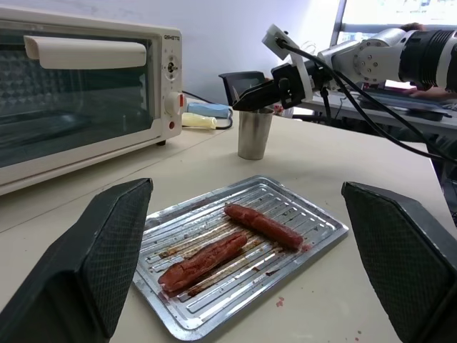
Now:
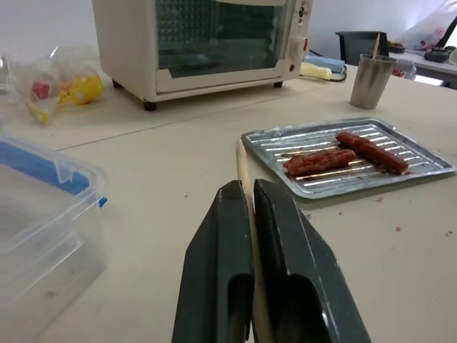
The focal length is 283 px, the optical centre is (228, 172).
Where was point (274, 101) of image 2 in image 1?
[155, 167]
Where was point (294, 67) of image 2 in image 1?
[174, 124]
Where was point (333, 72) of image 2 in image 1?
[219, 118]
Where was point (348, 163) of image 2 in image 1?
[241, 248]
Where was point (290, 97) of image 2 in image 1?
[175, 157]
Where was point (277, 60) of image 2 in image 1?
[152, 120]
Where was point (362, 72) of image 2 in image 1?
[243, 124]
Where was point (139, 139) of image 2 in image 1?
out of view
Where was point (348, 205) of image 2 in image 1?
[245, 326]
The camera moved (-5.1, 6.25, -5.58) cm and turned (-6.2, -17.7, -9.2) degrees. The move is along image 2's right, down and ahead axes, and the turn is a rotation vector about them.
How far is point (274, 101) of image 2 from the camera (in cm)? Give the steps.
In image 1: (155, 167)
Lens distortion: small
Without the rotation = (155, 167) rotated by (6.2, 17.7, 9.2) degrees = (248, 132)
Disparity in y = 132 - 101 = 31 px
Pixels from centre = 132 - 172 = -40 px
Depth = (focal length · move down - pixels from centre · move ahead) / disparity = (283 · 6.25 - (-40) · (-5.58)) / 31 = (1768.75 - 223.2) / 31 = 1545.55 / 31 = 49.9 cm
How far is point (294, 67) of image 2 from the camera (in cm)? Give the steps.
In image 1: (174, 124)
Lens distortion: small
Without the rotation = (174, 124) rotated by (6.2, 17.7, 9.2) degrees = (273, 91)
Disparity in y = 91 - 67 = 24 px
Pixels from centre = 91 - 172 = -81 px
Depth = (focal length · move down - pixels from centre · move ahead) / disparity = (283 · 6.25 - (-81) · (-5.58)) / 24 = (1768.75 - 451.98) / 24 = 1316.77 / 24 = 54.9 cm
